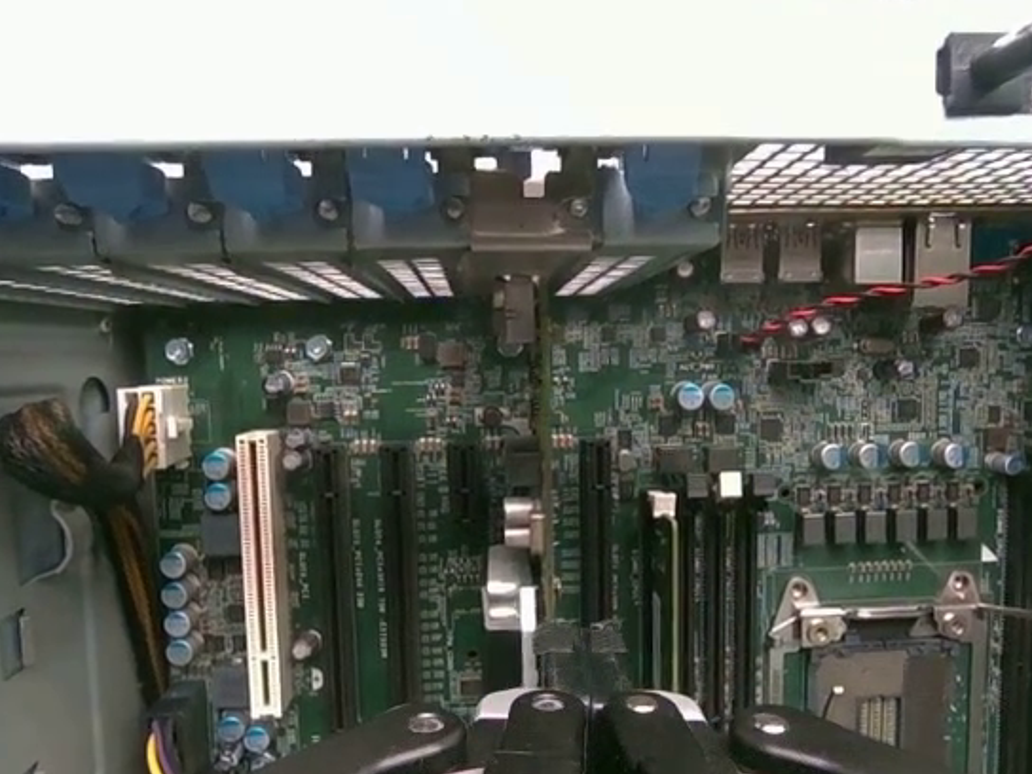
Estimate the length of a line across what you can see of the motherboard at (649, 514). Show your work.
Real size: about 27.6 cm
Edges: (158, 514), (1010, 514)
Apparent size = 1010 - 158 = 852 px
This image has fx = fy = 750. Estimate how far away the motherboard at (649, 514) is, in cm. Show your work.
Depth = focal length * real size / apparent size = 750 * 27.6 / 852 = 24.3 cm
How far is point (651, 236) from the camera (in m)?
0.125
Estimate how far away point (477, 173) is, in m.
0.120
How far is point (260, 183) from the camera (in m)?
0.108
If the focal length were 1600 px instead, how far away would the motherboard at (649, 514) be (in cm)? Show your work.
Depth = focal length * real size / apparent size = 1600 * 27.6 / 852 = 51.8 cm
